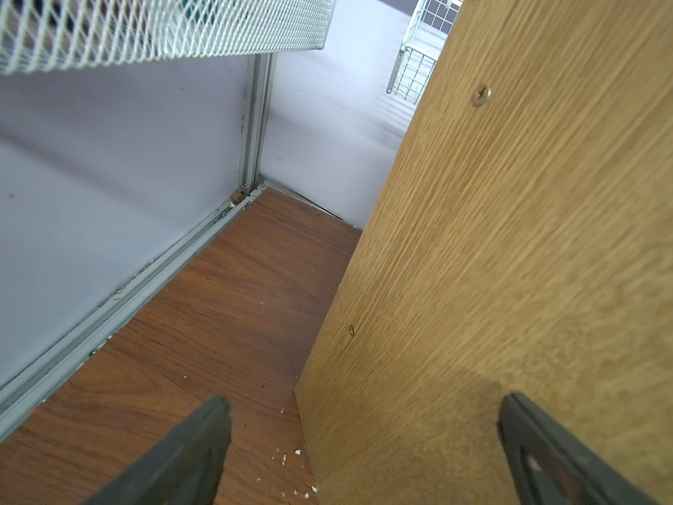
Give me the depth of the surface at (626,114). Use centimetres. 6.6 centimetres
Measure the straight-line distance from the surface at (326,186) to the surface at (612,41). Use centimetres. 51.3 centimetres
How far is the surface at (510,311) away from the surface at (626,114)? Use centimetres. 6.1 centimetres
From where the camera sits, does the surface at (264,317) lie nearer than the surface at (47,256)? no
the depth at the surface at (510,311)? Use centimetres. 9.5 centimetres
